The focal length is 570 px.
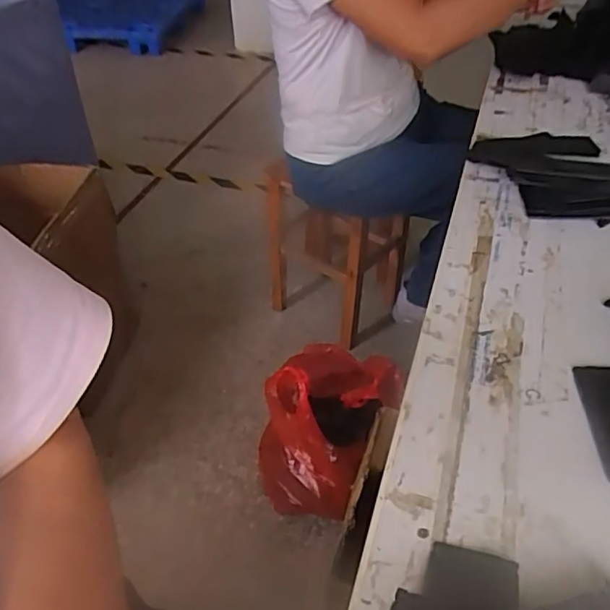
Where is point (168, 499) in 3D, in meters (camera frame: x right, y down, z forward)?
(-0.317, 0.449, 1.325)

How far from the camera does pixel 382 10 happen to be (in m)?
0.943

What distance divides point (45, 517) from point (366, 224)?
1.549 metres

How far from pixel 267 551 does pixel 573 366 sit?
899mm

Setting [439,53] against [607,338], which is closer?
[607,338]

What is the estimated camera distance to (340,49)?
109.4 centimetres

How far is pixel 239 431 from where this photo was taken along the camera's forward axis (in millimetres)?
1416

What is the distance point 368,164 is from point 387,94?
5.63 inches

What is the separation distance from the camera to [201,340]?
1.680 metres

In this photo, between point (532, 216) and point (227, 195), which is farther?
point (227, 195)

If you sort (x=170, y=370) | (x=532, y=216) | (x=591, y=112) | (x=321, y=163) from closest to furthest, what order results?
(x=532, y=216) < (x=591, y=112) < (x=321, y=163) < (x=170, y=370)

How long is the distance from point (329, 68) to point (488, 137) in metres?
0.416

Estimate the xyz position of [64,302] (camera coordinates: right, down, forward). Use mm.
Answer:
(-124, -1, 295)

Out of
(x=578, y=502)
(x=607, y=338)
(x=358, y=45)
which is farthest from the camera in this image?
(x=358, y=45)

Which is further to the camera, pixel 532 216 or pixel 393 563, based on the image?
pixel 532 216

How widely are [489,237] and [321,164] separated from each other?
63.1 cm

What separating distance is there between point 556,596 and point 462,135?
3.314 ft

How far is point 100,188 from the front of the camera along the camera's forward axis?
1517 mm

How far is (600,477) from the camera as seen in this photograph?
0.434 metres

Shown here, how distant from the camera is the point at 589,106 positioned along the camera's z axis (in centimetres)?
94.3

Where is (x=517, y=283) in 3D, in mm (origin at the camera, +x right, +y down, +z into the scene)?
(229, -23, 616)

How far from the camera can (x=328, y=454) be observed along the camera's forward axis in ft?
3.489

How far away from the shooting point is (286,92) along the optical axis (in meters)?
1.279
